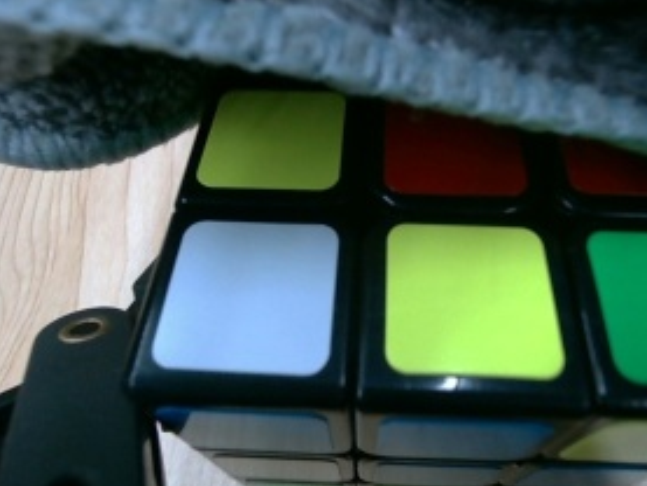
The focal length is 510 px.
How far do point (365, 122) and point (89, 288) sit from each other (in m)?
0.131

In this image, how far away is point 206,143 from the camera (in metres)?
0.076

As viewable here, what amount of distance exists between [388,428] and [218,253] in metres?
0.031

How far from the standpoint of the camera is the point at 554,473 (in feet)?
0.245

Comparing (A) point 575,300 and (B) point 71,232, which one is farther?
(B) point 71,232

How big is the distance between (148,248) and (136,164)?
0.034 metres

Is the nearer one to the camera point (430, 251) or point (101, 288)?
point (430, 251)

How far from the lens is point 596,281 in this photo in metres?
0.059

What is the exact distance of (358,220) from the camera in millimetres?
67

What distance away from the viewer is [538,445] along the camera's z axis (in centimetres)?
6.2

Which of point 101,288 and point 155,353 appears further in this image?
point 101,288

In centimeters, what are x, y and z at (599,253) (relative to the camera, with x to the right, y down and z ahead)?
(3.5, 0.1, 6.1)

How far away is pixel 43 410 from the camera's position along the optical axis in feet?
0.214

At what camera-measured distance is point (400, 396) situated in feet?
0.180

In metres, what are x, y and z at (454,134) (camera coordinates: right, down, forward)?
(0.019, -0.016, 0.072)

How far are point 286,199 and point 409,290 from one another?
0.021 metres

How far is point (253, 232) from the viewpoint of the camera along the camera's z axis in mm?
68

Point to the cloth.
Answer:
(349, 31)
